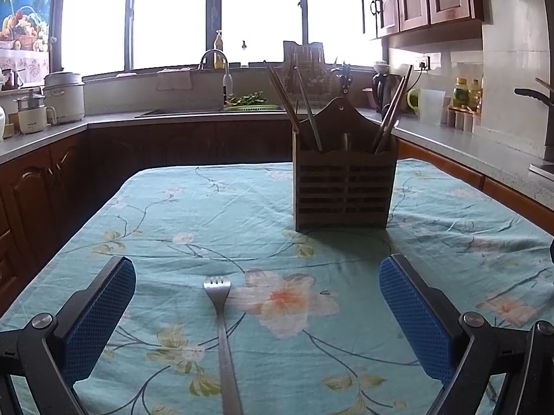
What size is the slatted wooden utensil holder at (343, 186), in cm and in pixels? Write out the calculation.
Real size ≈ 20.7 cm
Edges: (343, 97), (347, 225)
Apparent size = √((347 − 343)² + (225 − 97)²) = 128 px
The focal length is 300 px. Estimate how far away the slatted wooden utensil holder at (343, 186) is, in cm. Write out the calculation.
Depth = focal length × real size ÷ apparent size = 300 × 20.7 ÷ 128 = 48.5 cm
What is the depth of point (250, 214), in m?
0.51
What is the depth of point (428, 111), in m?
1.33
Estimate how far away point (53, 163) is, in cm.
117.5
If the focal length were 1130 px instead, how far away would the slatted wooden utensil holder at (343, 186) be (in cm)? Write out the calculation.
Depth = focal length × real size ÷ apparent size = 1130 × 20.7 ÷ 128 = 182.7 cm
